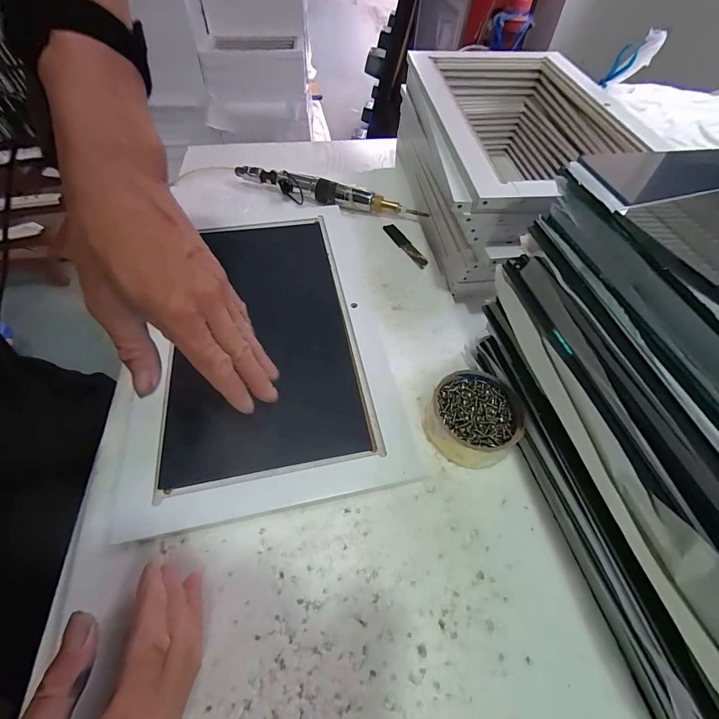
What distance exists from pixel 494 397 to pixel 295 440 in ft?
0.655

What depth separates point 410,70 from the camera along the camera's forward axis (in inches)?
21.98

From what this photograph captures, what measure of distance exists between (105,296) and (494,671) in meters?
0.359

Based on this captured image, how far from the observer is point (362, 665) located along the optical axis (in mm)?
243

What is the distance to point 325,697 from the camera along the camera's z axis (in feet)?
0.768

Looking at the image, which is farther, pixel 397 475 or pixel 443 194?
pixel 443 194

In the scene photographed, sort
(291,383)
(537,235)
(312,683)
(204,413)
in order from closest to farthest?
(312,683) → (537,235) → (204,413) → (291,383)

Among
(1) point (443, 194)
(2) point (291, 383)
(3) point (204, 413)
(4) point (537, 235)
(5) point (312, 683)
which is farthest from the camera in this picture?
(1) point (443, 194)

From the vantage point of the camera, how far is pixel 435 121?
1.464ft

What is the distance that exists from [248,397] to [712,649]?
0.998 feet

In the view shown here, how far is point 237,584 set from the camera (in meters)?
0.269

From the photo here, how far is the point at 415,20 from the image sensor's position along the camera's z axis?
180.5 centimetres

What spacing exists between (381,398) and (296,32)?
1983 mm

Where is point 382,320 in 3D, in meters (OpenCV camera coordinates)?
(0.028, -0.047, 0.429)

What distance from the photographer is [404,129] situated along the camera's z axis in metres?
0.669

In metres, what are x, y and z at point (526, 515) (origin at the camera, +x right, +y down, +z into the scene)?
(0.144, 0.135, 0.303)

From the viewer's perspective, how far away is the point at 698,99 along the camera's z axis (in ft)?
2.017

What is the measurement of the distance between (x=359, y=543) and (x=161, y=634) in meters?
0.141

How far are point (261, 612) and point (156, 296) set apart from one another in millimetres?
237

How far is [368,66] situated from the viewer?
195.6 cm

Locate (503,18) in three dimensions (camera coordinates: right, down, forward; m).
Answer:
(0.427, -1.013, 1.042)

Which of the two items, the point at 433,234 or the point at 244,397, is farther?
the point at 433,234

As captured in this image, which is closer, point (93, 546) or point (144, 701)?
point (144, 701)
